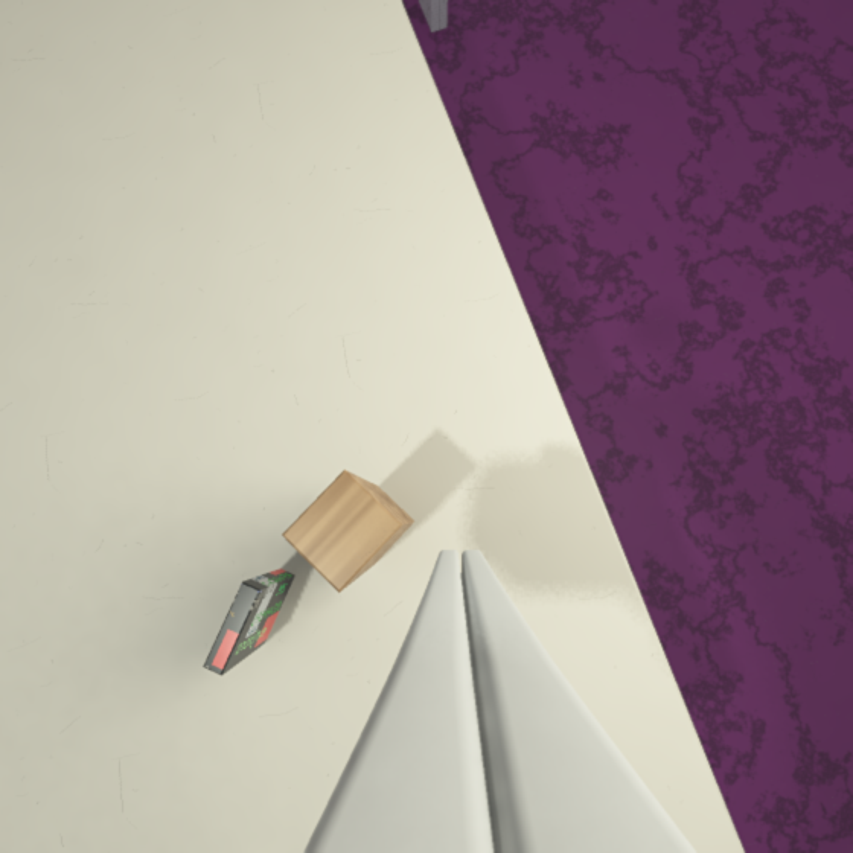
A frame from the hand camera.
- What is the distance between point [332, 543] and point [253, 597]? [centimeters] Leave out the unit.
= 7.4
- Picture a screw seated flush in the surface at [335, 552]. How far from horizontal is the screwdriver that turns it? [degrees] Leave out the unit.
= 90
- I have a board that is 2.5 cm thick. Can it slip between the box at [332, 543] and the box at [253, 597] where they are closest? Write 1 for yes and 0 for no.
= 1
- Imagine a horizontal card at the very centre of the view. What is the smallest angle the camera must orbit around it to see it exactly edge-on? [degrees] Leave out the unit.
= 80
